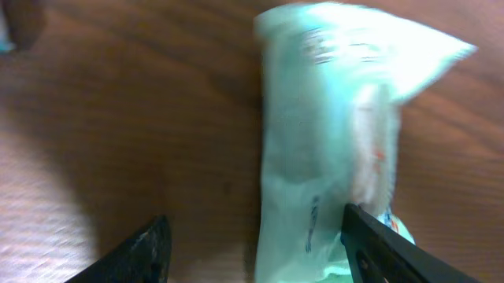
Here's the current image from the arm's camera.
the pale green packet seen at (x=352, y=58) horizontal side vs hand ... right
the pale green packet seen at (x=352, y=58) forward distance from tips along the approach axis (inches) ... 1.1
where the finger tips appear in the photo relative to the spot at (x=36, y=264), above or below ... above
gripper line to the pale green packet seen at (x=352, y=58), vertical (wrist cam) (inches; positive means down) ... -2.3
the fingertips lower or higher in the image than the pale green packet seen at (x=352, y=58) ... lower
